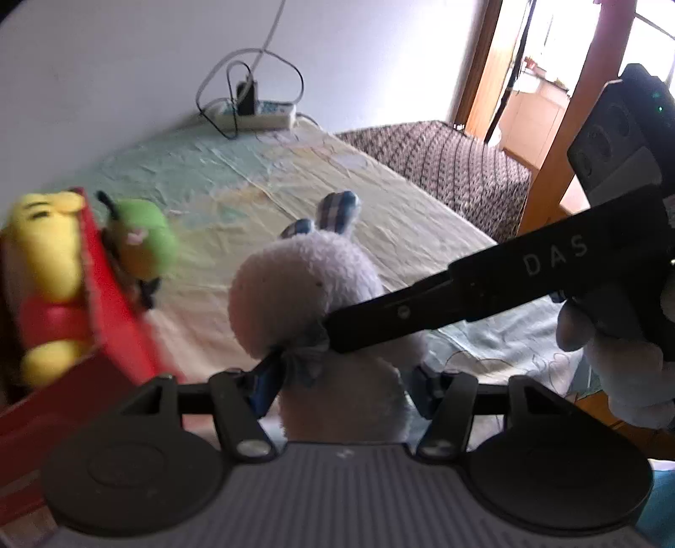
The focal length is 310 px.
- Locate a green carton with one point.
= Not in view.
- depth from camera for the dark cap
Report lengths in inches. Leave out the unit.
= Dark cap not found.
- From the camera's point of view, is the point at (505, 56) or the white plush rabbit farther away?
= point at (505, 56)
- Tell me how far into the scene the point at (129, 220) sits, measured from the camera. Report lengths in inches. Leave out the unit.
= 9.3
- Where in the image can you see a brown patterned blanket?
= (447, 160)
